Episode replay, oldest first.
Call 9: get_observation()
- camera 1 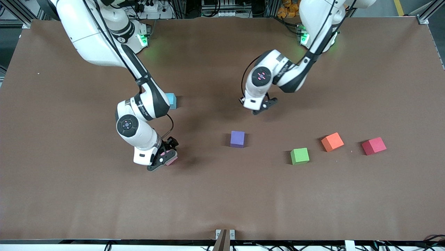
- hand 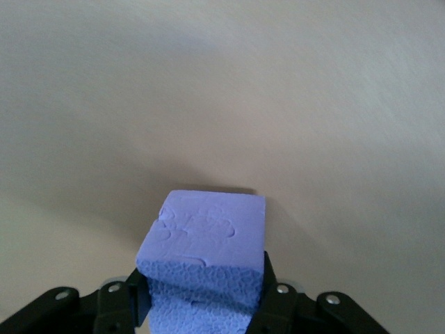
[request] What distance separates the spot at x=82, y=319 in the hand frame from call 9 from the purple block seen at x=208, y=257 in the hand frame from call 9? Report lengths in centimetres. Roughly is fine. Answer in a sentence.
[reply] It comes to 5cm.
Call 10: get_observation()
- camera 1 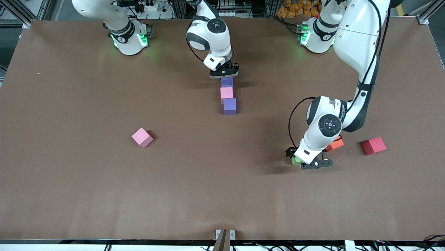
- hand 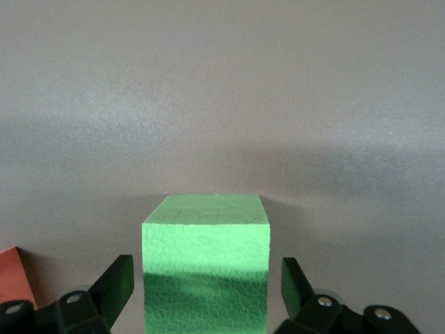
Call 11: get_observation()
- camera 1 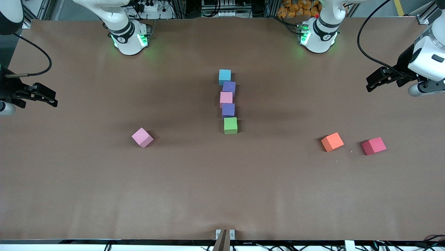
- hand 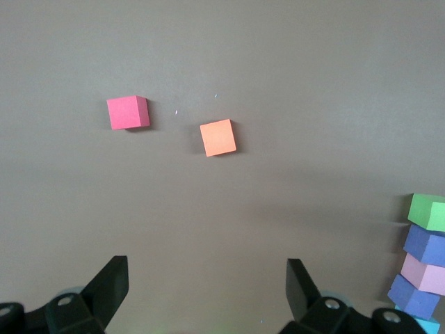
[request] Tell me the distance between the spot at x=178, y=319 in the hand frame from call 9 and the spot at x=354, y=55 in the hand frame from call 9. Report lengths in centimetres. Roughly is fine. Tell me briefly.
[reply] Approximately 16cm.
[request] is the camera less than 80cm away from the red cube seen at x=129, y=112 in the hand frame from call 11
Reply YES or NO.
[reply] YES
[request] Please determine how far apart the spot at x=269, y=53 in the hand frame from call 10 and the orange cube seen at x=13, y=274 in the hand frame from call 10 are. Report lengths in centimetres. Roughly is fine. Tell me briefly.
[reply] Straight line: 23cm.
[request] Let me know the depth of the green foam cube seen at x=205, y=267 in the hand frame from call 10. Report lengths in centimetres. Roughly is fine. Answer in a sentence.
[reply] It's roughly 13cm from the lens.
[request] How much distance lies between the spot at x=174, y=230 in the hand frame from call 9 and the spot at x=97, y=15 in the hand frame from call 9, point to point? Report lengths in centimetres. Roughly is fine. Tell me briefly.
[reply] Straight line: 12cm.
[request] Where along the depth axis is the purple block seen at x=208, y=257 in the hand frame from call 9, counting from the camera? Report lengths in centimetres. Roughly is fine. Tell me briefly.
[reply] Estimated at 12cm.
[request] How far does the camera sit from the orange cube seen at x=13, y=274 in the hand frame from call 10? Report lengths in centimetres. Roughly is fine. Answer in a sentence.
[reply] I'd say 18cm.
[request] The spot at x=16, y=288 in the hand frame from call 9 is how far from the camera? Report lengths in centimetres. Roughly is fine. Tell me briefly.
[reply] Looks like 23cm.
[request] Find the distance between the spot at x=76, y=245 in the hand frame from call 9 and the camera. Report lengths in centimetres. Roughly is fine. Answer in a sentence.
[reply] I'd estimate 20cm.
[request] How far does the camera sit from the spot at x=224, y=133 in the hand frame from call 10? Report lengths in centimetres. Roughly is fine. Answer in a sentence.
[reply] I'd say 18cm.
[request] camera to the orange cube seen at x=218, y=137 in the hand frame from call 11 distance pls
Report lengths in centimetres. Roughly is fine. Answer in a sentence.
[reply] That's 52cm.
